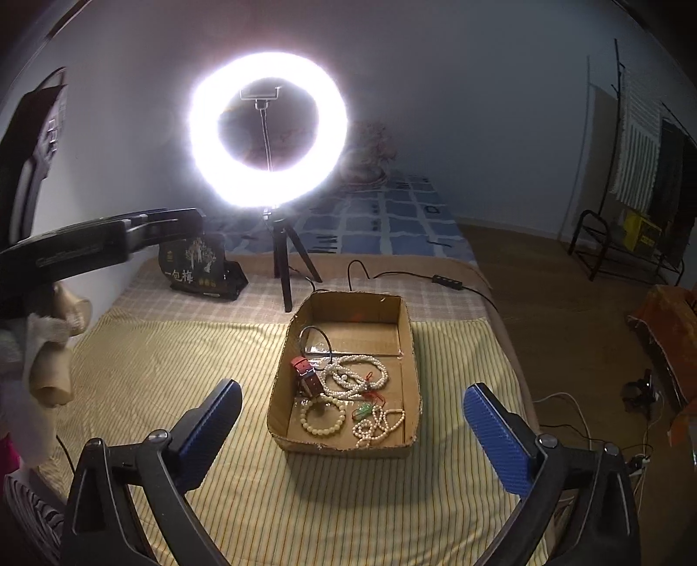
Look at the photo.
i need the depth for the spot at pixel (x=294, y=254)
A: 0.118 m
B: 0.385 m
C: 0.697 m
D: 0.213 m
C
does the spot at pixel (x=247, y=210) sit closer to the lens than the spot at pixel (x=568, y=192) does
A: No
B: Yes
B
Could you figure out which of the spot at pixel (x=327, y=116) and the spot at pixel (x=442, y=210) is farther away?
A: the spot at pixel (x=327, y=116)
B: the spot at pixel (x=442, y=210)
B
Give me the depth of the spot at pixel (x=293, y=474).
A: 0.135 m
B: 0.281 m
B
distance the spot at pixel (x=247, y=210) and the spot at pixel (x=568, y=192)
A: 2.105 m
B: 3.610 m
A
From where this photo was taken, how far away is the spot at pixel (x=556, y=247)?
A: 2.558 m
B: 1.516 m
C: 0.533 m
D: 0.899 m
B
